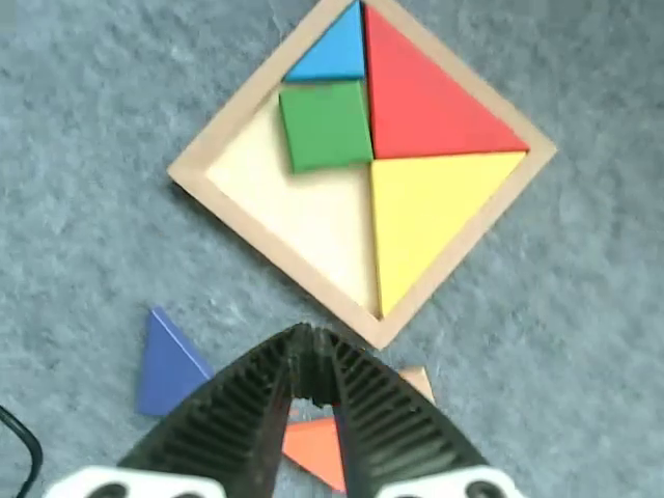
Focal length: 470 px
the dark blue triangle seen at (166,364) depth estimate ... 19.5 centimeters
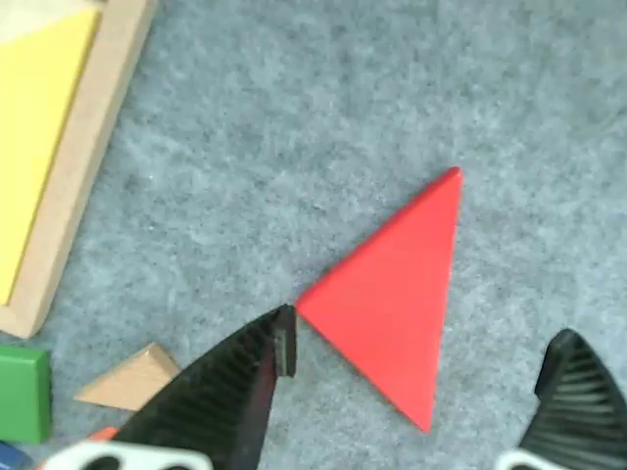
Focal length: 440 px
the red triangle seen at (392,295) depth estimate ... 14.4 centimeters
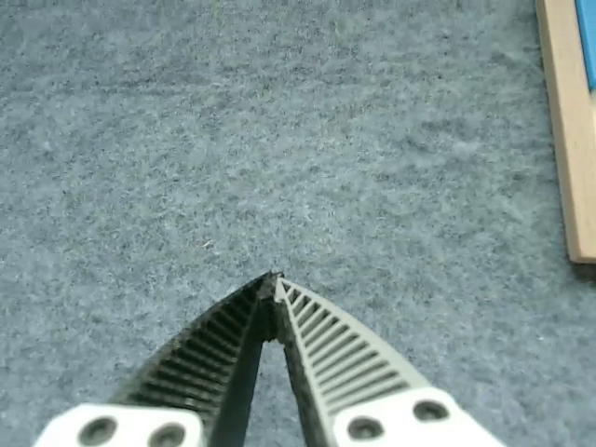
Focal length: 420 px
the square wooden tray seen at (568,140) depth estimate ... 14.3 centimeters
